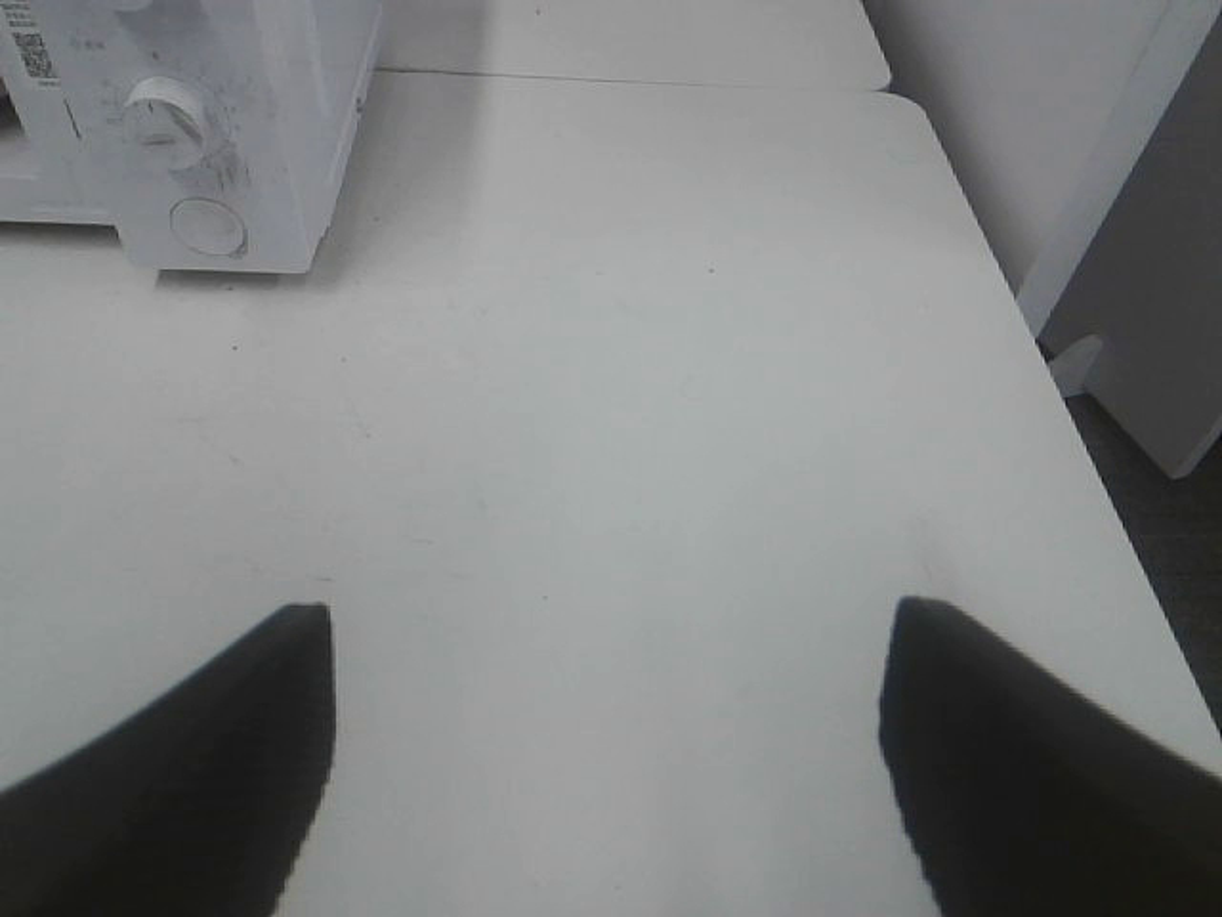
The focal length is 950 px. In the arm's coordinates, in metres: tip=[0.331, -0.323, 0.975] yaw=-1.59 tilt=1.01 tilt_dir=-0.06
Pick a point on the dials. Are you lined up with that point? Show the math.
Dials: at (163, 115)
Spot straight below the gripper: below the picture
Gap right in the picture ≈ -0.181 m
Gap up in the picture ≈ 0.320 m
Picture right, in the arm's axes = (cos(yaw), sin(yaw)) = (cos(-1.59), sin(-1.59)) = (-0.019, -1.000)
Picture up, in the arm's axes = (-sin(yaw), cos(yaw)) = (1.000, -0.019)
Move = gap right · picture right + gap up · picture up = -0.181 · (-0.019, -1.000) + 0.320 · (1.000, -0.019) = (0.323, 0.175) m
Target = tip + move = (0.331, -0.323) + (0.323, 0.175) = (0.654, -0.148) m
Length of the move = √(0.323² + 0.175²) = 0.367 m
Lined up (within 0.02 m)? 0.367 ≥ 0.02, so no
